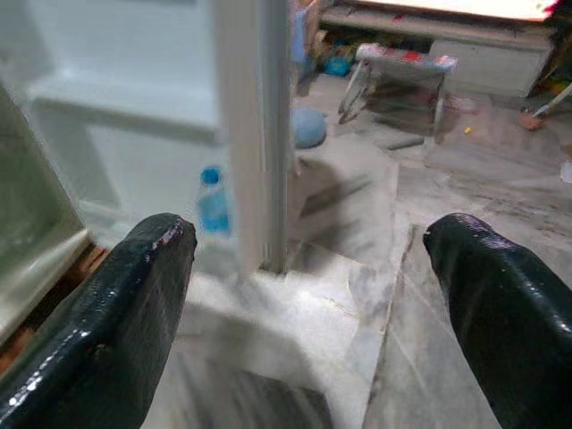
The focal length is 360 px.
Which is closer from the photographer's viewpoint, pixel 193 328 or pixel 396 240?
pixel 193 328

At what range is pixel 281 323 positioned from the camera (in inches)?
38.45

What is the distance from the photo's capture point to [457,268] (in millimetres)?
87

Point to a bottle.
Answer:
[213,202]

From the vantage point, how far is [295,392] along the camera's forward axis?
856mm

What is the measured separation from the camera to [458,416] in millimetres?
828

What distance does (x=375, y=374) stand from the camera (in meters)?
0.887

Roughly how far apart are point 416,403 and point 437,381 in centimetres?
8.2

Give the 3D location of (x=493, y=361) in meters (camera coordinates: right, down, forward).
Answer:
(0.043, 0.032, 0.075)

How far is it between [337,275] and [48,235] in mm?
764

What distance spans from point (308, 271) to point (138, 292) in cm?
105.6

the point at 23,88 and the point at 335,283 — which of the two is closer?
the point at 23,88

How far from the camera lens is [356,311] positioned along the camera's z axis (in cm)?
100.9

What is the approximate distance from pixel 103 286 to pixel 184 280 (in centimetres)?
3.3

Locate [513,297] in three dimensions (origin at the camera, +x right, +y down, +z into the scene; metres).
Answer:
(0.043, 0.016, 0.068)

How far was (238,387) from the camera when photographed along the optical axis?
860 mm

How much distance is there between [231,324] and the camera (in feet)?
3.175

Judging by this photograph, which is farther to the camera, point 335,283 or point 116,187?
point 335,283
